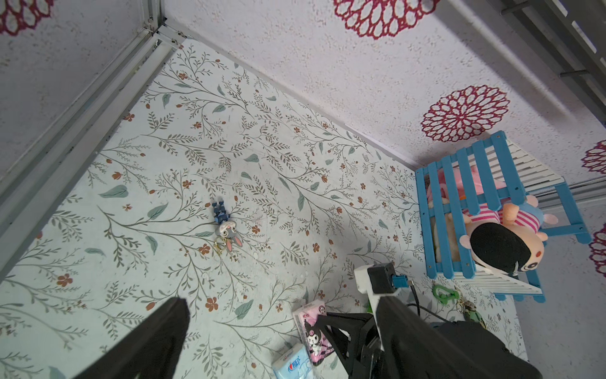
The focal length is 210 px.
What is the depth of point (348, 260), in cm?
44.7
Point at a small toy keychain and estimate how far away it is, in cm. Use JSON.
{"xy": [226, 232], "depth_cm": 33.2}
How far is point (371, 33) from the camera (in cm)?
43.1
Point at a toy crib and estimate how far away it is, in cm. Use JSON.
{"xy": [503, 162], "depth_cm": 46.3}
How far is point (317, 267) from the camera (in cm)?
41.1
